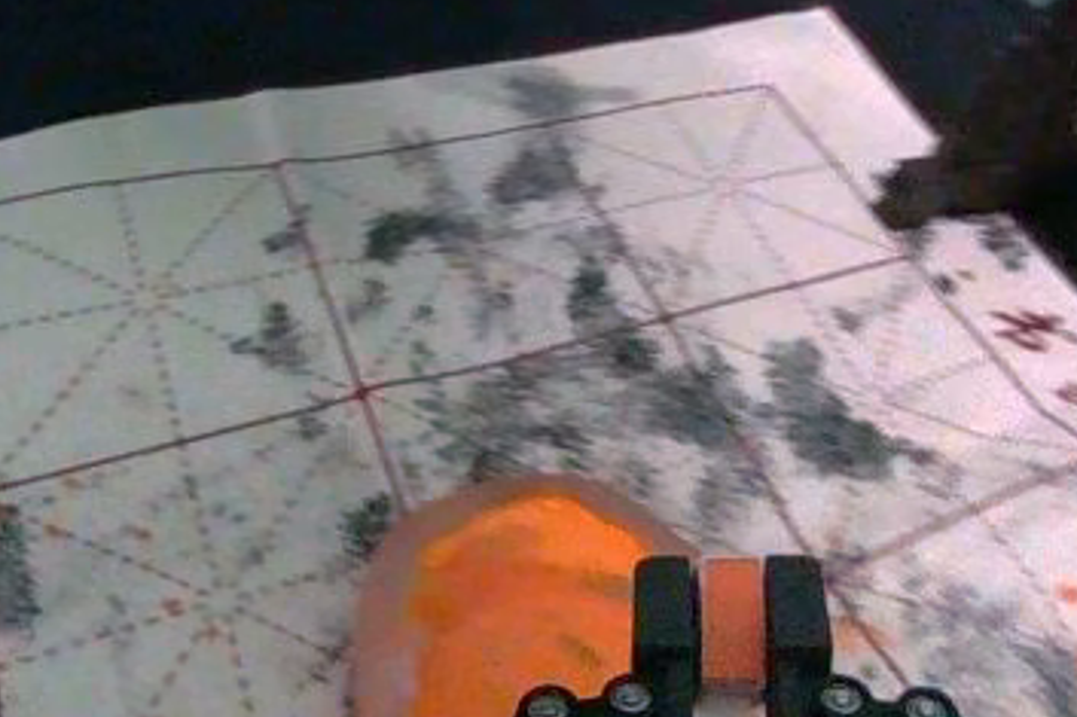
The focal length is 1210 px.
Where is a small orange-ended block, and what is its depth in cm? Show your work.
Position in the image: (733, 581)
Endpoints: (733, 559), (733, 691)
Apparent span = 691 − 559 = 132 px
Physical span ≈ 1.6 cm
Distance = focal length × physical span / apparent span = 1210 × 1.6 / 132 = 14.7 cm
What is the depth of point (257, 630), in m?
0.288
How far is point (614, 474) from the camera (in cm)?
33.9
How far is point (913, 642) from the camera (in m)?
0.311
